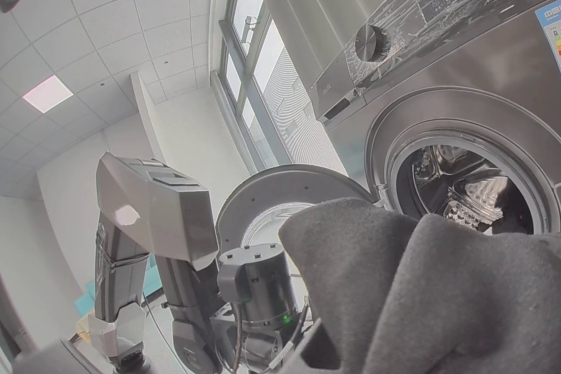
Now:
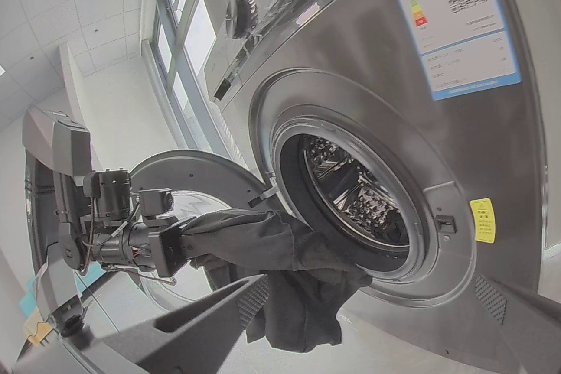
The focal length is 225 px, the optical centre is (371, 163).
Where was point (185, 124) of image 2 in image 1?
[254, 146]
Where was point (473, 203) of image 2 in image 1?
out of view
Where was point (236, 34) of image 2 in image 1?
[371, 57]
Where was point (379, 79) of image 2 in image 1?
[526, 96]
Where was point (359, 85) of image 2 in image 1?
[506, 100]
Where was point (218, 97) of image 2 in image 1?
[328, 116]
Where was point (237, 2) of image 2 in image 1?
[374, 29]
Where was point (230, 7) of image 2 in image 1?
[362, 33]
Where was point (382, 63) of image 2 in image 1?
[530, 82]
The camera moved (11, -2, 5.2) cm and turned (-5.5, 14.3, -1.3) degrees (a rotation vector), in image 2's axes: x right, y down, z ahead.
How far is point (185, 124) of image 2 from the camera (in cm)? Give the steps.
Match in image 1: (254, 146)
Lens distortion: too large to triangulate
Estimated depth ≈ 289.3 cm
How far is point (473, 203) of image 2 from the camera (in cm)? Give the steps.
Match in image 1: out of view, so can't triangulate
Estimated depth ≈ 19.5 cm
